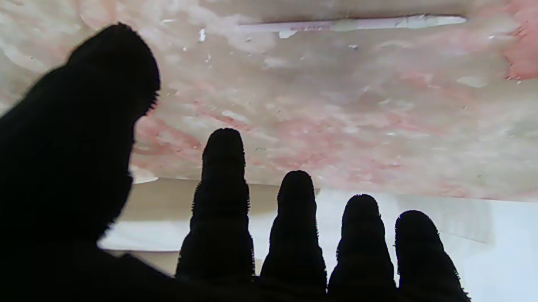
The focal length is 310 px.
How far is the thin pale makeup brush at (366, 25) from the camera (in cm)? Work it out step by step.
Physical size ~ 14.2 cm
Opposite edges: (248, 32), (466, 20)
Apparent size = sqrt((466 - 248)**2 + (32 - 20)**2) = 218 px
Distance from the camera = focal length * physical size / apparent size = 310 * 14.2 / 218 = 20.2 cm
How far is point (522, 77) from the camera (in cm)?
22.3
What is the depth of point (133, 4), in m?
0.226
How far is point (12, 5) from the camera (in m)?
0.251
